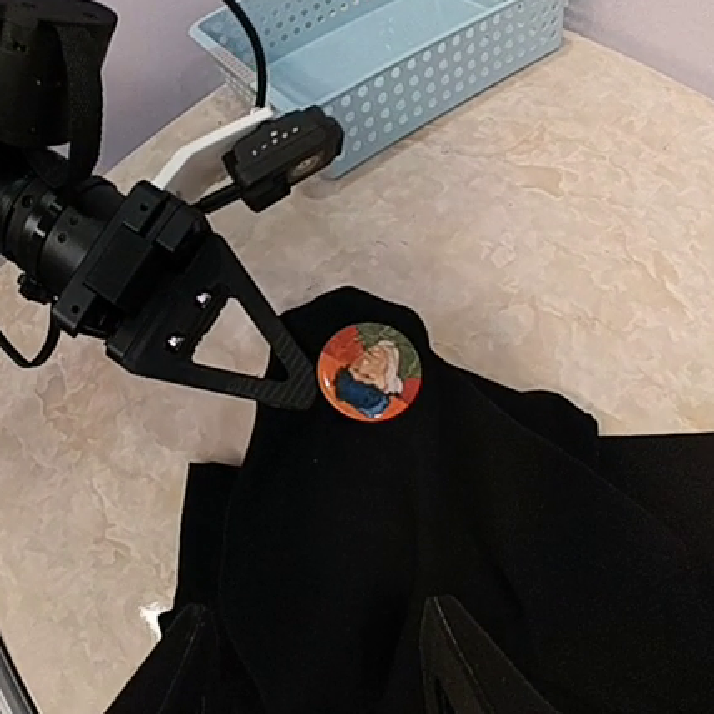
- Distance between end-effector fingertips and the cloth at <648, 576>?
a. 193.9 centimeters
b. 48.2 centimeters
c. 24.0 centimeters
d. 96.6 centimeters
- c
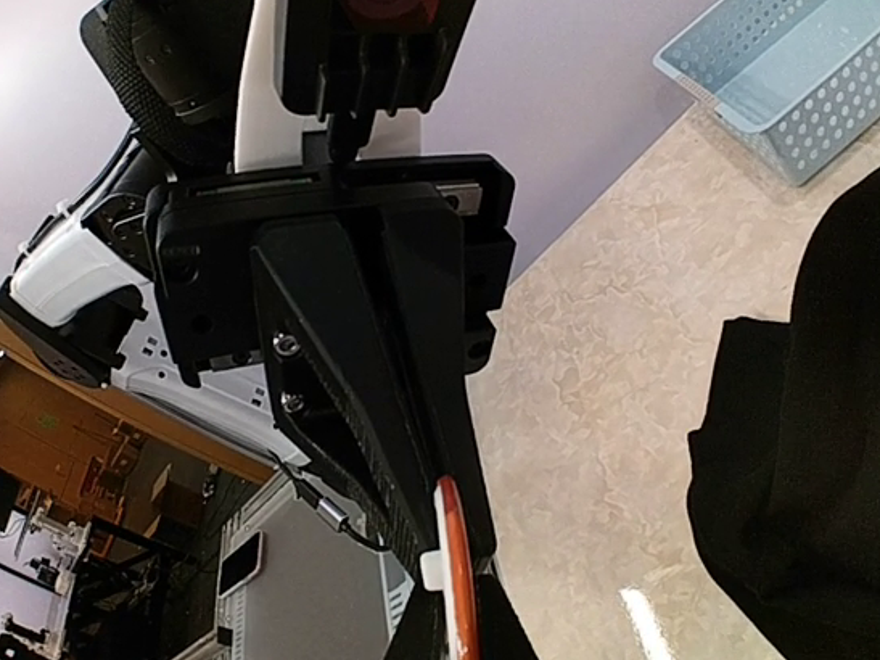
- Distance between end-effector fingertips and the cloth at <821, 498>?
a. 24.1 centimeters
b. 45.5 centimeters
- a
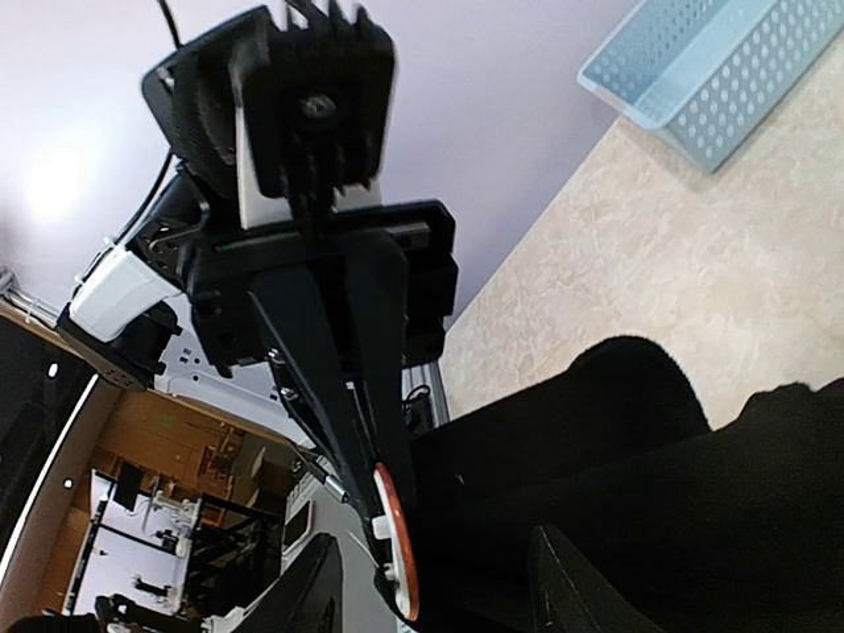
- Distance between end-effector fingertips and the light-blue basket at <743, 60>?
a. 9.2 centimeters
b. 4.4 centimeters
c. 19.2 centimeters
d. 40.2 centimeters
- d
